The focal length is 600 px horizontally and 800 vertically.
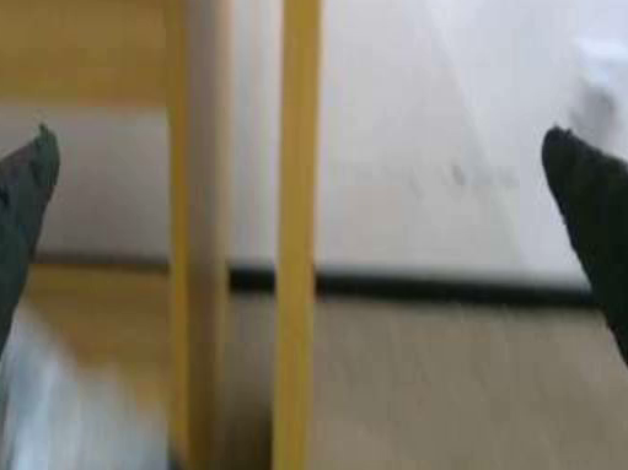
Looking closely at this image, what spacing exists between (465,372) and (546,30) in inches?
18.36

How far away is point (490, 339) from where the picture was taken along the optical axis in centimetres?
115.8

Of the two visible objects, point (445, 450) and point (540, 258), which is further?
point (540, 258)

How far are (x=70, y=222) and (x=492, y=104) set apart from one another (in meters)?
0.815

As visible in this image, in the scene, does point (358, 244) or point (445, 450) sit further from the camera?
point (358, 244)

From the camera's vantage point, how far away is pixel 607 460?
36.95 inches

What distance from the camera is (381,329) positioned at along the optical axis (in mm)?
1175

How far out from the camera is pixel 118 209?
1.144 metres

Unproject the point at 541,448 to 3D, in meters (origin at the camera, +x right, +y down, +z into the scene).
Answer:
(0.334, 0.235, 0.949)

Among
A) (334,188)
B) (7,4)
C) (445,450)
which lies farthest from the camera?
(334,188)

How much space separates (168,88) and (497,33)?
0.730m

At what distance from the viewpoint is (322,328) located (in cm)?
115.6

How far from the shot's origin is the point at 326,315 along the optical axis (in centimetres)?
119.3

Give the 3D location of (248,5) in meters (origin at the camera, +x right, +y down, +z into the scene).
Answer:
(-0.109, -0.288, 0.966)

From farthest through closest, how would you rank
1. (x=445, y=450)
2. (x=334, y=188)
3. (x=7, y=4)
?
(x=334, y=188) → (x=445, y=450) → (x=7, y=4)

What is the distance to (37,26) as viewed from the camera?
467 mm

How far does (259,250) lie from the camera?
113.8 centimetres

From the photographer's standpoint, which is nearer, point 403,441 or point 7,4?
point 7,4

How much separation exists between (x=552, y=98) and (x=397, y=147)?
27.6cm

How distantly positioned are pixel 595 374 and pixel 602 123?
327 millimetres

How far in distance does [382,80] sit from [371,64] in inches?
1.20

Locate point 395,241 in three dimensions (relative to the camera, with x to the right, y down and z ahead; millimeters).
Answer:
(157, 6, 1207)

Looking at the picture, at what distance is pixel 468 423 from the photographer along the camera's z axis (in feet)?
3.227
